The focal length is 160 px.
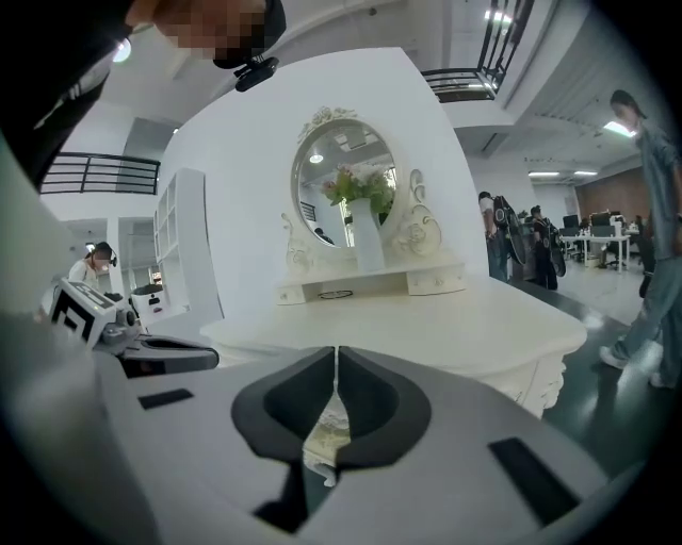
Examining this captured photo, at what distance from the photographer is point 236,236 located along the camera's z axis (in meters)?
0.860

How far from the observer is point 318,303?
1.895ft

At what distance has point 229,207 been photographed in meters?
0.855

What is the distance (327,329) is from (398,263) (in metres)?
0.326

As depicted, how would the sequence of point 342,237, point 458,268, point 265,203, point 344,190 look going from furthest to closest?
1. point 265,203
2. point 342,237
3. point 344,190
4. point 458,268

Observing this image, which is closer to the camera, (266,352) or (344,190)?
(266,352)

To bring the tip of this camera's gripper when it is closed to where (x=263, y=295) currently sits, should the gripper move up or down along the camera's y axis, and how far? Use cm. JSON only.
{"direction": "down", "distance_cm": 8.5}

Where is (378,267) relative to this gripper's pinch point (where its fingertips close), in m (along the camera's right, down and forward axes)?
(0.125, -0.060, 0.384)

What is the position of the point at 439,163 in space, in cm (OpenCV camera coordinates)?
(34.0, -36.8, 44.2)

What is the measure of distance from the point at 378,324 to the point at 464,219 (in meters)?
0.452

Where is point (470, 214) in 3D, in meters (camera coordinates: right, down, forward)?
(0.435, -0.186, 0.437)

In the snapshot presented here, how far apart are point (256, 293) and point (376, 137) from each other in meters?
0.945

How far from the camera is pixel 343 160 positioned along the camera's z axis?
578 millimetres

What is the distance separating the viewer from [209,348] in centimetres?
16.1

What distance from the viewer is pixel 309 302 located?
0.605 metres

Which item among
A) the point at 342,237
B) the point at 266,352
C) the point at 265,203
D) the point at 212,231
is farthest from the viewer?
the point at 212,231

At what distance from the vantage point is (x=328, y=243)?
65.6 centimetres

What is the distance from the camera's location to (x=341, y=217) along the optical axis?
627 millimetres

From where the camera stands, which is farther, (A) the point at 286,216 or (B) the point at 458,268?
(A) the point at 286,216

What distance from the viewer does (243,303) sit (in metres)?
0.906

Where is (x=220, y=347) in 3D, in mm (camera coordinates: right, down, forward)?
(-346, 223, 372)

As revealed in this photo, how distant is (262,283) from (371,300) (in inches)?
23.64

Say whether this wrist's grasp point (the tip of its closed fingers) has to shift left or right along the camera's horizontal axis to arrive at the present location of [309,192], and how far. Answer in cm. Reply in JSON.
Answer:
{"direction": "left", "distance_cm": 13.1}

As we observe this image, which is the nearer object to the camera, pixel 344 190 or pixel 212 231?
pixel 344 190

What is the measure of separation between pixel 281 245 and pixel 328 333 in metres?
0.538

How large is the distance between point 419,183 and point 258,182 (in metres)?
0.764

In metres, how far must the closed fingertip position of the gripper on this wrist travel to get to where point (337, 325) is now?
0.262
